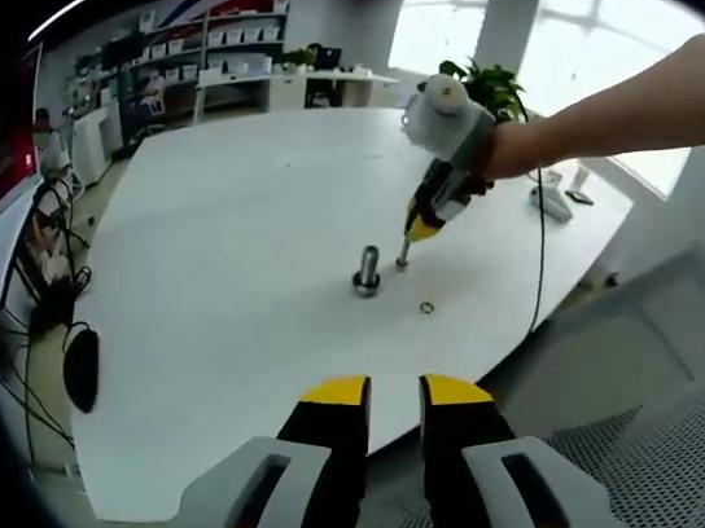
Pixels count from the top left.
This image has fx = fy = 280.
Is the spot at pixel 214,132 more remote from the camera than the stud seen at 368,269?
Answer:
Yes
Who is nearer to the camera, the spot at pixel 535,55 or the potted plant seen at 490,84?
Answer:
potted plant seen at 490,84
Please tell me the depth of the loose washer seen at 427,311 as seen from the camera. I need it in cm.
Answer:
34
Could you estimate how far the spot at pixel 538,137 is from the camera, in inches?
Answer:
8
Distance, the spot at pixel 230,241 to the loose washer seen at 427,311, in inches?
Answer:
12
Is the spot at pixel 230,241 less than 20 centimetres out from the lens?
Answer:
No
